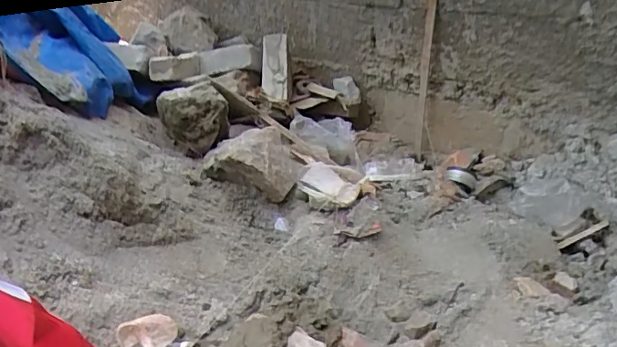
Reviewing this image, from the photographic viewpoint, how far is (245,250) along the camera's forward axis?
3.860 ft

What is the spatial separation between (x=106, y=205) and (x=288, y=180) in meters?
0.432

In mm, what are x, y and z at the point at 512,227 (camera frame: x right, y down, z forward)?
(486, 129, 1272)

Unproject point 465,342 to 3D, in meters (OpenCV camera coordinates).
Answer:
(0.303, 0.328, 1.033)

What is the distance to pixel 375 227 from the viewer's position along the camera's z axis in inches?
47.91

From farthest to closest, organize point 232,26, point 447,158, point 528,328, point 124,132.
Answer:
point 232,26, point 447,158, point 124,132, point 528,328

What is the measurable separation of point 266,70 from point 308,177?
44.3 centimetres

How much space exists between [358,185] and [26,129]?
723 mm

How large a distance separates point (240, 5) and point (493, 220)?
117.7 cm

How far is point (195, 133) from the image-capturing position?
137.2 cm

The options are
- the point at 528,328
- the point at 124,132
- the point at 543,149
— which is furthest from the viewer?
the point at 543,149

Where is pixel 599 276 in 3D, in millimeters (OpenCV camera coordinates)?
(643, 227, 1179)

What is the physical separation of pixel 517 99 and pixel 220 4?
1.093 m

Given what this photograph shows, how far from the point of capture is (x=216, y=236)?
1172 mm

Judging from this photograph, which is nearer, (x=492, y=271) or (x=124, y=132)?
(x=492, y=271)

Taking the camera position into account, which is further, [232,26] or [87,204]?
[232,26]

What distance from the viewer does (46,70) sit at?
1.183 metres

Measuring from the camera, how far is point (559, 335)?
964mm

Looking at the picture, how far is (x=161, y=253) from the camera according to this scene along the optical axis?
3.608 ft

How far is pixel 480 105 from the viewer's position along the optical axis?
1419mm

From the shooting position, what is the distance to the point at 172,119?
1.388 metres

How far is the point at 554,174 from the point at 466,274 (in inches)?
13.92
